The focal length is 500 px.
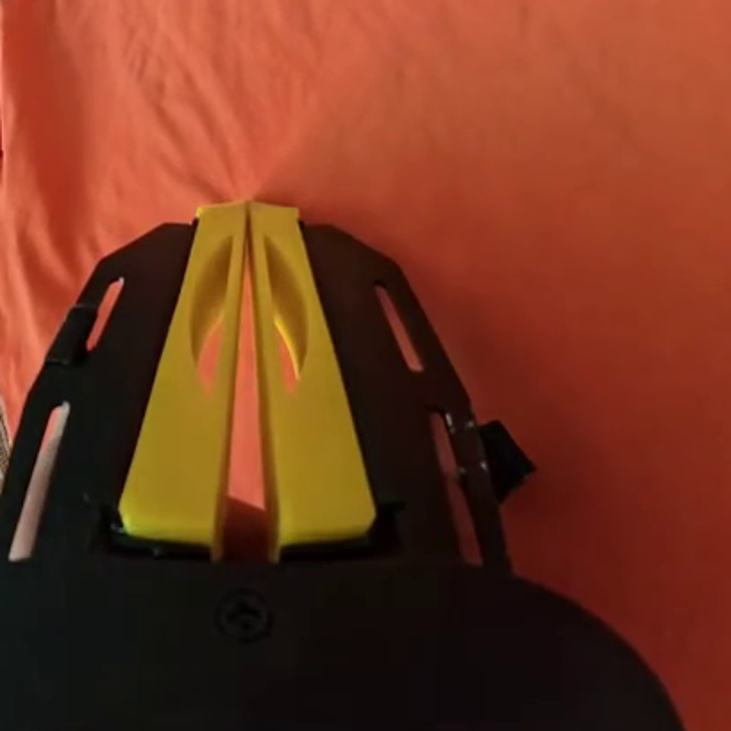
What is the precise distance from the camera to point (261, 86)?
0.20 meters

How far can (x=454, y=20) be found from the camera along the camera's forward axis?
0.528 feet

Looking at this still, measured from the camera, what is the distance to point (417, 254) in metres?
0.17

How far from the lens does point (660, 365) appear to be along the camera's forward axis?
0.13 m

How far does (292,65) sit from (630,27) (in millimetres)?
138

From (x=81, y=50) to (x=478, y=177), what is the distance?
0.977 ft

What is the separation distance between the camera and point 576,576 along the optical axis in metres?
0.14

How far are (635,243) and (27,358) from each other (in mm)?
293

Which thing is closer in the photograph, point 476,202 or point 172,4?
point 476,202

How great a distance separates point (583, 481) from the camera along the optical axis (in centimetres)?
14.2

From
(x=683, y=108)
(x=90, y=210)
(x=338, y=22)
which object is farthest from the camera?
(x=90, y=210)

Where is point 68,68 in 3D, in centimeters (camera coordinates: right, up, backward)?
(-20.3, 20.0, -26.4)

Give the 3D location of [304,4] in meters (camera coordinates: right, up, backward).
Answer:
(-0.021, 0.161, -0.187)

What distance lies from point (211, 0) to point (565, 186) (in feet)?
0.69

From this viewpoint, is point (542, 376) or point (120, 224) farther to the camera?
point (120, 224)

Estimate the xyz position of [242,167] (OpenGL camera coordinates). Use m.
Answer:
(-0.052, 0.084, -0.200)

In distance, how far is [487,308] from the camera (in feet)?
0.51

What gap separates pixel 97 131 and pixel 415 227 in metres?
0.21

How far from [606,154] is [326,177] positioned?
10.1cm

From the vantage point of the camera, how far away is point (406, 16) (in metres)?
0.17

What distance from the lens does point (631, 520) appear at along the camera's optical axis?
0.444ft

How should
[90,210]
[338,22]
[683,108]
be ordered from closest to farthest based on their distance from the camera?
[683,108] → [338,22] → [90,210]

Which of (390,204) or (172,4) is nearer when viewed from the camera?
(390,204)
